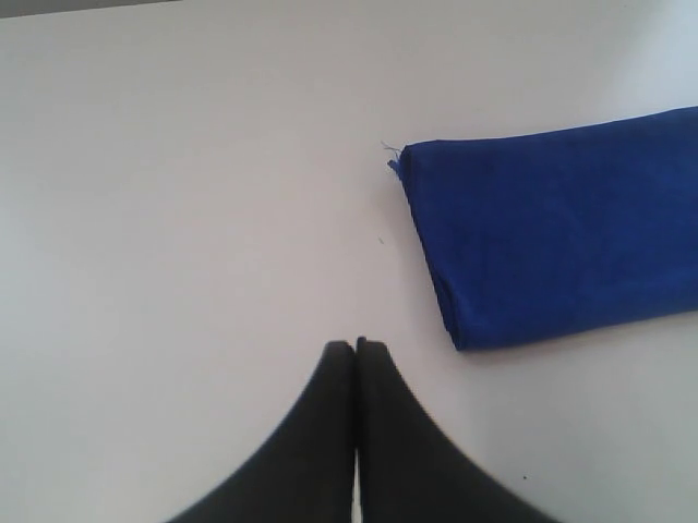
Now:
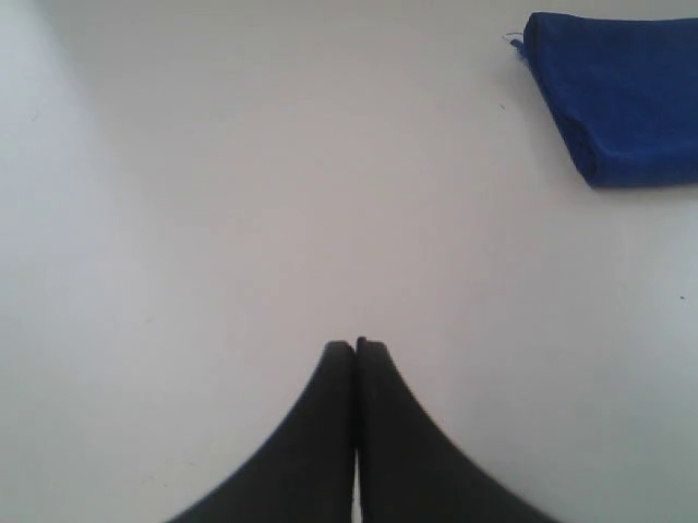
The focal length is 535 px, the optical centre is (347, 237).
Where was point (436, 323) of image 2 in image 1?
out of view
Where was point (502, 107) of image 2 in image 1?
[381, 241]
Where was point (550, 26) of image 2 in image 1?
[422, 159]
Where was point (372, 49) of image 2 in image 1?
[255, 156]
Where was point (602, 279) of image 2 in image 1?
hidden
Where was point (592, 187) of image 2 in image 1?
[458, 350]
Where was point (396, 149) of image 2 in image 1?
[284, 305]
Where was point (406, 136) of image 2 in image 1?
[293, 285]
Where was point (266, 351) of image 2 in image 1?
out of view
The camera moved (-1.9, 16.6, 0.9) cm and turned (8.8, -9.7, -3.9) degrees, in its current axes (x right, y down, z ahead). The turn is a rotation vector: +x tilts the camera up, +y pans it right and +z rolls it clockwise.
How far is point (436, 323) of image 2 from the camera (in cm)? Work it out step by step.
Same point in image 1: out of view, so can't triangulate
Estimated depth ≈ 26.1 cm
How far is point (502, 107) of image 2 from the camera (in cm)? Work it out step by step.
Same point in image 1: (381, 241)
Lens distortion: small
Without the rotation = (381, 241) rotated by (-8.8, 9.7, 3.9) degrees = (472, 331)
Shift in y = 331 - 107 = 224 px
Pixels from centre = 331 - 237 = 94 px
Depth = (focal length × move down - pixels from centre × move ahead) / shift = (535 × 16.6 - 94 × 0.9) / 224 = (8881 - 84.6) / 224 = 8796.4 / 224 = 39.3 cm
